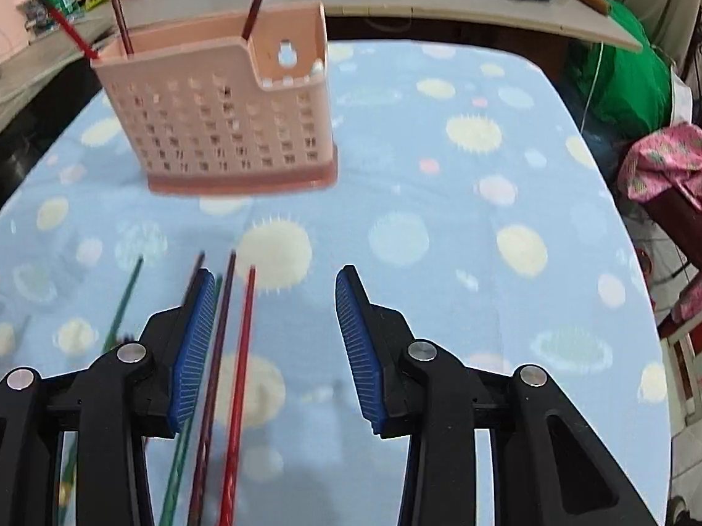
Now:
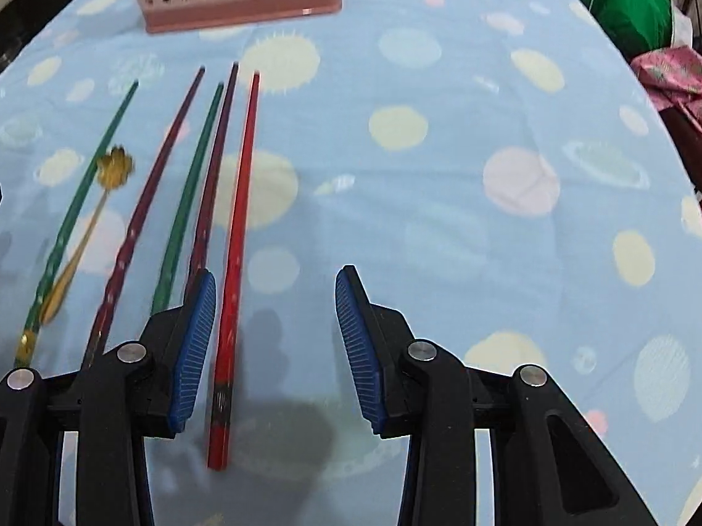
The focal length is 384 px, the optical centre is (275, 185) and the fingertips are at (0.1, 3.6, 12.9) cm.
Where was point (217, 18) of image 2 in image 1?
[217, 187]
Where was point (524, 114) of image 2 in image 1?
[498, 311]
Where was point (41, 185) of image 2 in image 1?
[61, 354]
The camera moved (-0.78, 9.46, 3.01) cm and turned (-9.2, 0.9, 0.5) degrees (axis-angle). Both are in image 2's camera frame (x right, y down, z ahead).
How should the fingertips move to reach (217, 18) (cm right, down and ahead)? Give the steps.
In image 1: (217, 187)
Lens distortion: too large to triangulate
Estimated depth: about 31.2 cm
Right of the camera: about -5.1 cm
Down from the camera: about -14.8 cm
Offset = (right, down, depth) - fingertips = (-5.1, -14.8, 31.2) - (0.1, 3.6, 12.9) = (-5.2, -18.4, 18.3) cm
Between the fingers? no
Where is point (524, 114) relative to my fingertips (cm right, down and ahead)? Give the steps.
In image 1: (498, 311)
Lens distortion: too large to triangulate
Estimated depth: about 20.5 cm
Right of the camera: about 15.9 cm
Down from the camera: about -4.6 cm
Offset = (right, down, depth) - fingertips = (15.9, -4.6, 20.5) - (0.1, 3.6, 12.9) = (15.8, -8.2, 7.6) cm
Between the fingers? no
